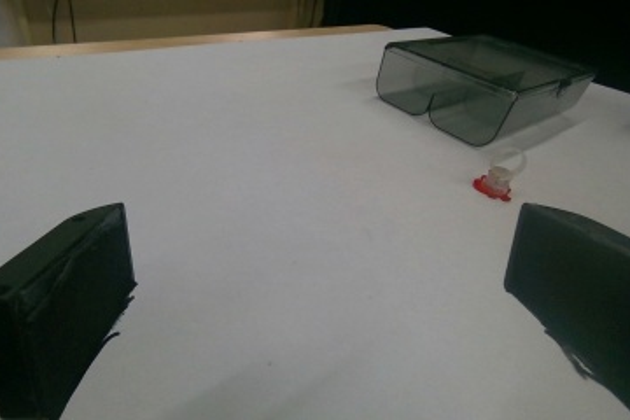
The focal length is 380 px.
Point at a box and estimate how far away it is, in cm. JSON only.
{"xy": [485, 83], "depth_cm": 28.4}
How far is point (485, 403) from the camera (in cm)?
13.8
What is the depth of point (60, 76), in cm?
31.2
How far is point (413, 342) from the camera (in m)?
0.155
